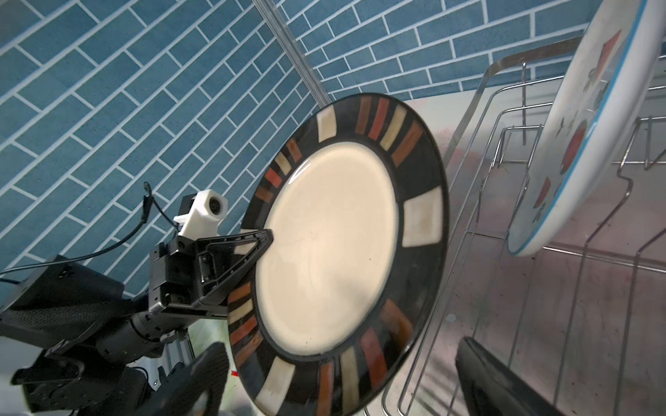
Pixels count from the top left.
> To centre the dish rack located at x=565, y=309 by trimming the frame, which side should I trim, left or right?
A) right B) left
B
> Suppose the dish rack located at x=565, y=309 and a cup placed at the exact middle of the image trade positions. Which way does the dish rack located at x=565, y=309 travel, right or left?
A) left B) right
A
